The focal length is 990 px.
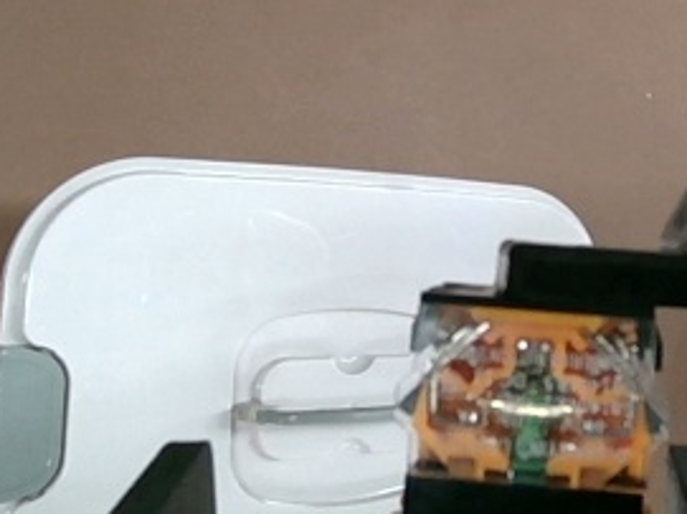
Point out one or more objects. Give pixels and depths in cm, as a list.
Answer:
- switch (531, 403): 14.9 cm

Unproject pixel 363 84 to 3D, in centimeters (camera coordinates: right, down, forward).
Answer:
(1.5, -12.1, 68.9)

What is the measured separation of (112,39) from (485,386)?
1.719 ft

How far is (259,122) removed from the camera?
660 mm

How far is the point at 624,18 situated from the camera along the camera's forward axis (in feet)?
2.562

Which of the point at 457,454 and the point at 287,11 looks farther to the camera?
the point at 287,11

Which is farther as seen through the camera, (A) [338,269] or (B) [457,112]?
(B) [457,112]

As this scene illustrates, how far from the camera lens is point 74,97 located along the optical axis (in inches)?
24.27

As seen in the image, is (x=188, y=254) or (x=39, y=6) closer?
(x=188, y=254)

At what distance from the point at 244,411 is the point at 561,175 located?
0.365 meters

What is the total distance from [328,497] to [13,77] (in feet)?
1.003

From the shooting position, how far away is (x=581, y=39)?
763 millimetres

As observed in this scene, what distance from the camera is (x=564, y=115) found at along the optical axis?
75.6 centimetres

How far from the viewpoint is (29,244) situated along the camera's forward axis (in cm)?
46.4

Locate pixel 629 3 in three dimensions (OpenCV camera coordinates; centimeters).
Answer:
(23.9, -21.2, 78.3)

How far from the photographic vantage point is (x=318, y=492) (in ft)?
1.683

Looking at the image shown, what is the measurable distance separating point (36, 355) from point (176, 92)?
23.4 cm

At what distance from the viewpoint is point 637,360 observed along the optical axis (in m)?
0.152
